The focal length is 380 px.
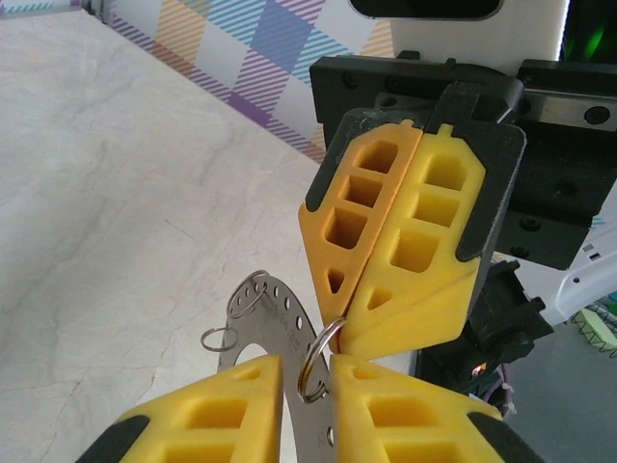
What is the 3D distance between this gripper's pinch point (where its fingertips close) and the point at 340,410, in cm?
2.5

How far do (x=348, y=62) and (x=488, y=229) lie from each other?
0.253ft

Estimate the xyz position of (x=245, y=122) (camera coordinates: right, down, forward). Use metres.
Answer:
(-0.097, -0.185, 0.637)

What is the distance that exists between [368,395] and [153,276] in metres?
0.344

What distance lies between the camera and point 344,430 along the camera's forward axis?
0.064 meters

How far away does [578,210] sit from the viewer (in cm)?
12.3

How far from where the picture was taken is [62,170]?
40.7cm

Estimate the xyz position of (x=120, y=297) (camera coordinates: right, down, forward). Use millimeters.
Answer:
(-167, 59, 345)

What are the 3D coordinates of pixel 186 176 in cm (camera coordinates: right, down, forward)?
(-15.1, -7.3, 49.0)

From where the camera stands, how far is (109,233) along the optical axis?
38.3cm

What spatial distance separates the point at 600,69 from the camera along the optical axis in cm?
10.4

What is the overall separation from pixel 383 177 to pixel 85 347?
30.2cm

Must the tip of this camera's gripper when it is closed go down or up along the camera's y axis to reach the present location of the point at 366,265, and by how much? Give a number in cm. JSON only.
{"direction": "up", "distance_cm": 2.7}

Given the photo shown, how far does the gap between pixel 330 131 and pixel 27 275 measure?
0.310m

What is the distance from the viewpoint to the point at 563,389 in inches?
21.79

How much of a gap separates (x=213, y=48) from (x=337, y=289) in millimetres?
707

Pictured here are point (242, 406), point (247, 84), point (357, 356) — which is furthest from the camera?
point (247, 84)

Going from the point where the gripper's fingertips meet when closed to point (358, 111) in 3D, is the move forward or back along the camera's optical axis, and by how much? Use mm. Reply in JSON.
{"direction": "forward", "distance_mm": 25}

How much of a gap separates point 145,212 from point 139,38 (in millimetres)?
483

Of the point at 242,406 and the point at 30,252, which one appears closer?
the point at 242,406

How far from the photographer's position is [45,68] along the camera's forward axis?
1.645ft

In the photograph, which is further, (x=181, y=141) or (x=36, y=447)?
(x=181, y=141)

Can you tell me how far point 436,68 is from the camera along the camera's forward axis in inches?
4.66

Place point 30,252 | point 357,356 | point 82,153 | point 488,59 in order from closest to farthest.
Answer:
point 357,356 < point 488,59 < point 30,252 < point 82,153

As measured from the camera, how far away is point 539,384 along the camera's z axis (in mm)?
537

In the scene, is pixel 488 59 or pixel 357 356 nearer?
pixel 357 356

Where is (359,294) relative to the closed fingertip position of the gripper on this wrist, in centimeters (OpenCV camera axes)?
(1.3, -2.0, 0.0)
